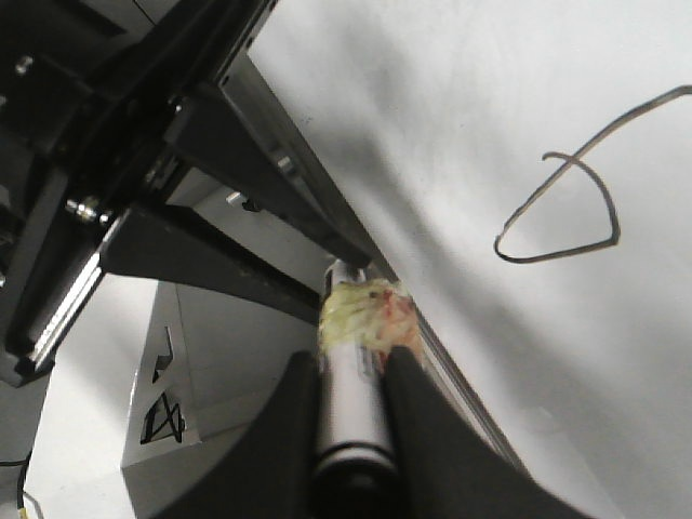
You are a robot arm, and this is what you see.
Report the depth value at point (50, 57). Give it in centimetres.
Around 14.1 cm

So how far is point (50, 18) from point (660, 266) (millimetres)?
Around 195 mm

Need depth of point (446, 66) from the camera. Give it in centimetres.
Around 23.4 cm

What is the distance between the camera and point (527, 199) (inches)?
Around 8.3 in

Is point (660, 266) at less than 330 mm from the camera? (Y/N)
Y

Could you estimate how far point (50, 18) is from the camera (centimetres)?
Around 14.1 cm

